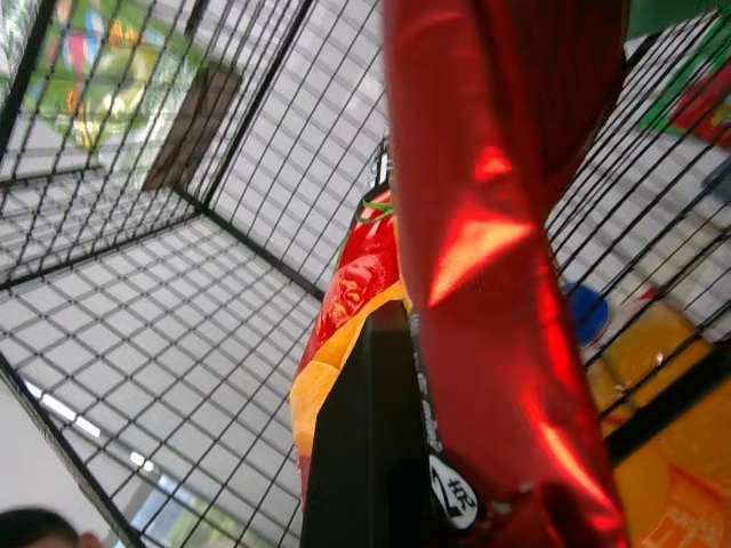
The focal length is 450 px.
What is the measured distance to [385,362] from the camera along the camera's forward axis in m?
0.076

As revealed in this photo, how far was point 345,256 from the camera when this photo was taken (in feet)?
0.447

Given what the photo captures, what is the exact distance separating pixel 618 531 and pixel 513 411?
0.016 meters

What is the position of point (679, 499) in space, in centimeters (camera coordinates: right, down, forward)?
(14.3, 10.2, 20.4)

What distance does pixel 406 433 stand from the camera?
6.8 centimetres

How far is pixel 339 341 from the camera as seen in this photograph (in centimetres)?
11.8

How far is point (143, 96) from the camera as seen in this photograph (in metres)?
0.198

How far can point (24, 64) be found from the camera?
0.396ft

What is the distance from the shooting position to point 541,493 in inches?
2.09

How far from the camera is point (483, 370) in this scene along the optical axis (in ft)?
0.201

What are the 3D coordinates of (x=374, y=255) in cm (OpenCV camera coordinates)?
(0.2, -0.6, 12.5)

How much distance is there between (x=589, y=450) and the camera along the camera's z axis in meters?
0.053

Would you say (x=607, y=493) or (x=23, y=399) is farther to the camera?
(x=23, y=399)

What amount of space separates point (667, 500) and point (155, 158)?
285 millimetres

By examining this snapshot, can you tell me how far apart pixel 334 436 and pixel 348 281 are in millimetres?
60

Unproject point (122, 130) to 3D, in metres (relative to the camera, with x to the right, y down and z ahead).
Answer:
(-0.111, -0.067, 0.204)

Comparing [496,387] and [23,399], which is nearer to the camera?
[496,387]

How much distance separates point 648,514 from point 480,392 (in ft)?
0.679

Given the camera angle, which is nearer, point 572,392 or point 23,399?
point 572,392
